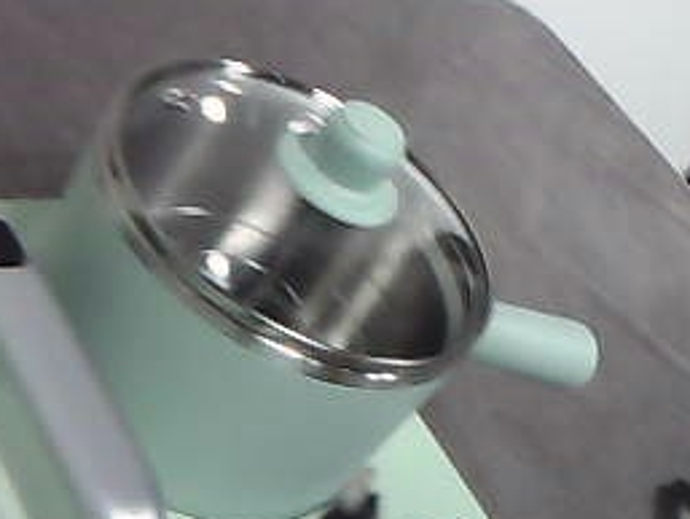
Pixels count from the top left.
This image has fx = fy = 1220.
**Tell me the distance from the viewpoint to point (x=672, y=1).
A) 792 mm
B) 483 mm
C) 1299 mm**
C) 1299 mm

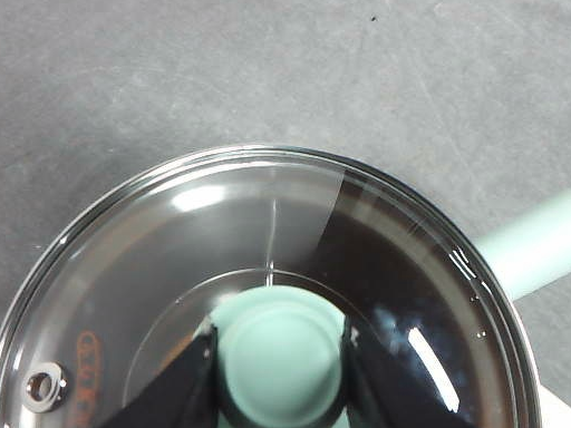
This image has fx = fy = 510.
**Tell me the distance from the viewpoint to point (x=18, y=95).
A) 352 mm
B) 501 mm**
A) 352 mm

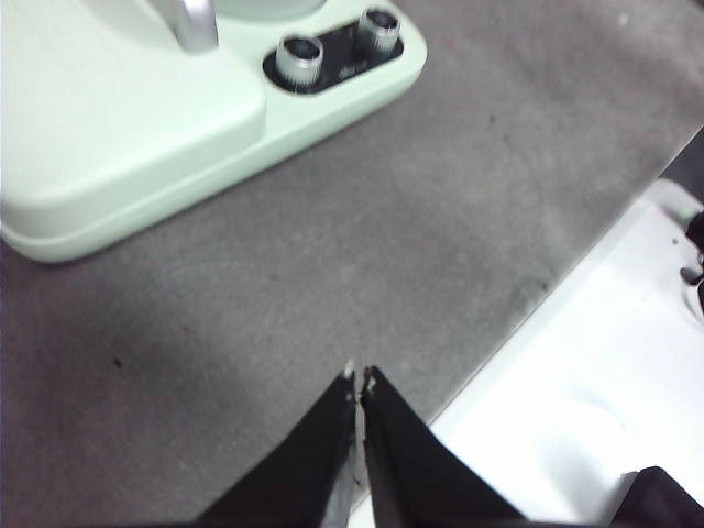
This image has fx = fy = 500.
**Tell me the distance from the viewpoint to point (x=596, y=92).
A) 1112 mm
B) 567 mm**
B) 567 mm

